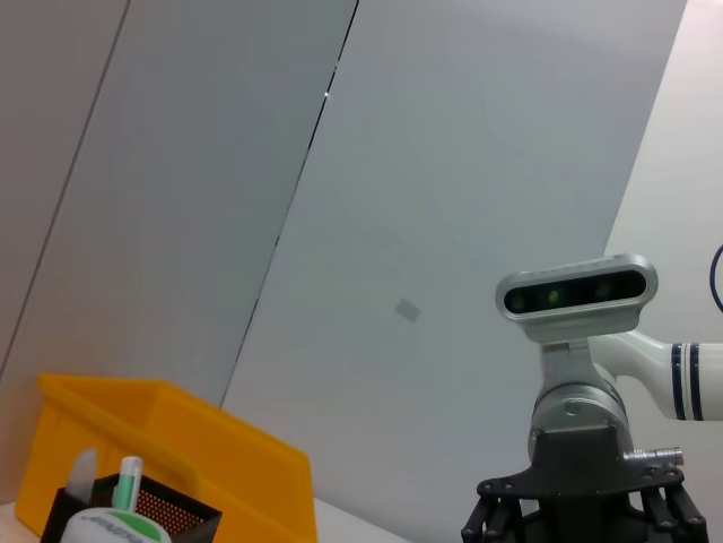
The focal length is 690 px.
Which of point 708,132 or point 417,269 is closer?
point 417,269

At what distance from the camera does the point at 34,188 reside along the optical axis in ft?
1.665

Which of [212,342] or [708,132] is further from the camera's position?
[708,132]

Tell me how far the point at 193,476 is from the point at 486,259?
520 millimetres

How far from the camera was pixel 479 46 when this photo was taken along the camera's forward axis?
0.897m

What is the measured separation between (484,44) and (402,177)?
19.9 centimetres

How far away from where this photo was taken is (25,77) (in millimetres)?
471

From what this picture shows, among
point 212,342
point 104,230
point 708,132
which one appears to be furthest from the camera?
point 708,132

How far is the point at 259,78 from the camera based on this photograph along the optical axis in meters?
0.743

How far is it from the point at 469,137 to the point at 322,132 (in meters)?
0.195

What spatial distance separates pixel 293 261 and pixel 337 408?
203 millimetres

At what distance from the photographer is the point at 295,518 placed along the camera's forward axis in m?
0.575

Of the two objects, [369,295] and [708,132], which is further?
[708,132]

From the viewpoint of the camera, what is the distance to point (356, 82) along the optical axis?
925 mm

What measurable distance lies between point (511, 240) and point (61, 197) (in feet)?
1.778

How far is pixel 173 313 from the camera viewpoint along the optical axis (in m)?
0.728

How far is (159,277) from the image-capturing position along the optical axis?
685mm

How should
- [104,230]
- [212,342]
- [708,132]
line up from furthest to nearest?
[708,132], [212,342], [104,230]

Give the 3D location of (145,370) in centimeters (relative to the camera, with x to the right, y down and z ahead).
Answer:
(-21.5, 9.8, 71.2)

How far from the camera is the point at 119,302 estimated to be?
2.087ft

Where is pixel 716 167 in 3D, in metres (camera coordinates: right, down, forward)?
(0.611, -0.180, 1.171)

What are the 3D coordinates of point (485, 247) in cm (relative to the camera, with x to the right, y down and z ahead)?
(16.7, -3.5, 87.7)

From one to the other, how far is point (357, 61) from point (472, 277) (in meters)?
0.329
